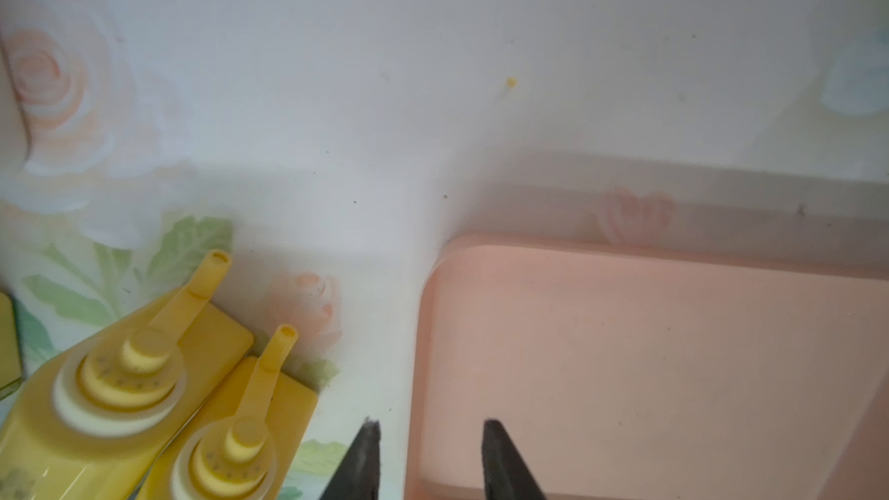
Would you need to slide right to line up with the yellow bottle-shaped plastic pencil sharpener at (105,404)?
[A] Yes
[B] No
B
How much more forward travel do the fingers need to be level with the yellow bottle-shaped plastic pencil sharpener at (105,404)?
1.2 centimetres
